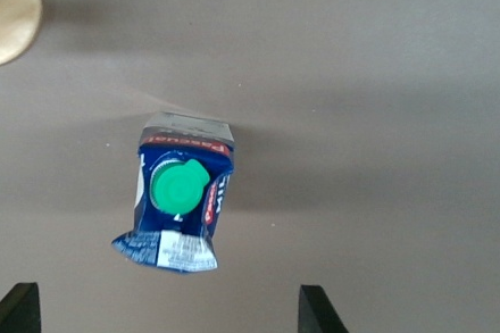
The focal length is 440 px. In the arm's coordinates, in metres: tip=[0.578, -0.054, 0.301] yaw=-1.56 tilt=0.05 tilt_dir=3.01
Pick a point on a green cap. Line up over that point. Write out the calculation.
Green cap: pixel (176, 188)
Where the gripper would land: (181, 221)
Error right in the image ≈ -0.002 m
Error up in the image ≈ 0.022 m
Image right, in the arm's axes = (cos(yaw), sin(yaw)) = (cos(-1.56), sin(-1.56)) = (0.011, -1.000)
Image up, in the arm's axes = (-sin(yaw), cos(yaw)) = (1.000, 0.011)
Move = error right · image right + error up · image up = -0.002 · (0.011, -1.000) + 0.022 · (1.000, 0.011) = (0.022, 0.002) m
Goal = tip + move = (0.578, -0.054) + (0.022, 0.002) = (0.600, -0.052) m
Distance to move = √(0.022² + 0.002²) = 0.022 m
Already lined up (within 0.02 m)? 0.022 ≥ 0.02, so no
